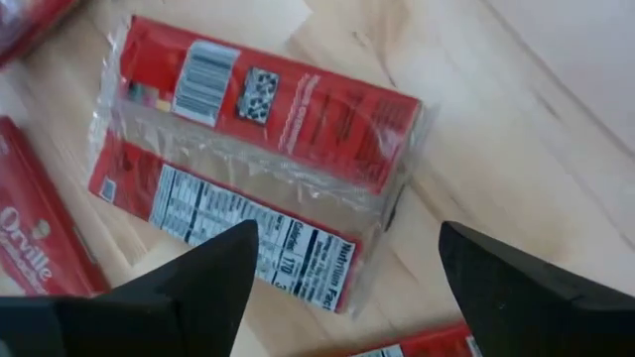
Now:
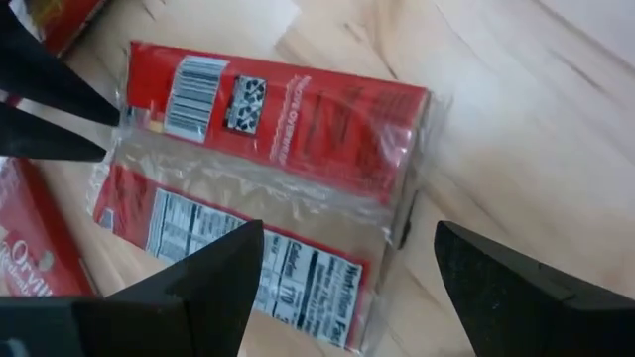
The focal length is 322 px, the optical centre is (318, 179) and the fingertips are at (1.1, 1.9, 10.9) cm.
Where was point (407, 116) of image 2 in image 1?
[403, 122]
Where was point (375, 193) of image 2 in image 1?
[370, 184]
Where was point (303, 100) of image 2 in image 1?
[312, 98]
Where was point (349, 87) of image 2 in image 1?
[354, 91]
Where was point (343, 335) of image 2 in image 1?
[334, 300]
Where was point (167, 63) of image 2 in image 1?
[176, 45]
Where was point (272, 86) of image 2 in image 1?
[283, 82]
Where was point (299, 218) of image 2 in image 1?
[302, 200]
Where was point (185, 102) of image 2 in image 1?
[196, 87]
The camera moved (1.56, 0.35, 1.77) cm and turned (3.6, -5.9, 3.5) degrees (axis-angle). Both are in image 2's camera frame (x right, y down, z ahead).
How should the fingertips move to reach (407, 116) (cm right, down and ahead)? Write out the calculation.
Same point in image 1: (403, 122)
Lens distortion: small
With the camera's turn undone = (403, 122) rotated by (-3.6, 5.9, -3.5) degrees = (435, 135)
Shift in x = 435 - 407 = 28 px
Pixels from centre = 435 - 318 = 117 px
Depth = (focal length * move right - pixels from centre * move ahead) / shift = (322 * 1.56 - 117 * 1.77) / 28 = (502.32 - 207.09) / 28 = 295.23 / 28 = 10.5 cm
Right of the camera = (x - centre x) * depth / focal length = (407 - 318) * 10.5 / 322 = 2.9 cm
Down from the camera = (y - centre y) * depth / focal length = (116 - 179) * 10.5 / 322 = -2.1 cm
From the fingertips = (right, down, depth) - fingertips = (2.9, -2.1, 10.5) - (1.1, 1.9, 10.9) = (1.8, -4.0, -0.4) cm
If I closed now, would that point be between the fingertips? no
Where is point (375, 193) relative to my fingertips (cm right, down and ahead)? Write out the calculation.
Same point in image 1: (370, 184)
Lens distortion: small
With the camera's turn undone = (370, 184) rotated by (-3.6, 5.9, -3.5) degrees = (406, 200)
Shift in x = 406 - 375 = 31 px
Pixels from centre = 406 - 318 = 88 px
Depth = (focal length * move right - pixels from centre * move ahead) / shift = (322 * 1.56 - 88 * 1.77) / 31 = (502.32 - 155.76) / 31 = 346.56 / 31 = 11.2 cm
Right of the camera = (x - centre x) * depth / focal length = (375 - 318) * 11.2 / 322 = 2.0 cm
Down from the camera = (y - centre y) * depth / focal length = (193 - 179) * 11.2 / 322 = 0.5 cm
From the fingertips = (right, down, depth) - fingertips = (2.0, 0.5, 11.2) - (1.1, 1.9, 10.9) = (0.9, -1.4, 0.3) cm
If I closed now, would that point be between the fingertips? maybe
